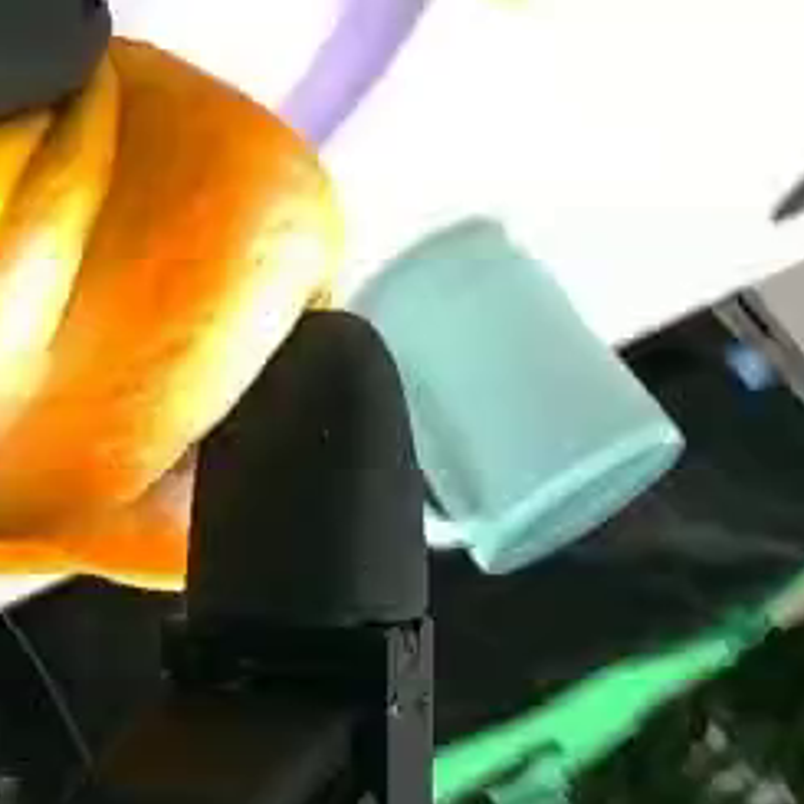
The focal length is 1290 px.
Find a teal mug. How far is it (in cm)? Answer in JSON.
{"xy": [543, 434], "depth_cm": 39.0}
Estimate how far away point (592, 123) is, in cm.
40.1
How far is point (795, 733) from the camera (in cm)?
381.2
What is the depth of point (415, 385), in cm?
41.0
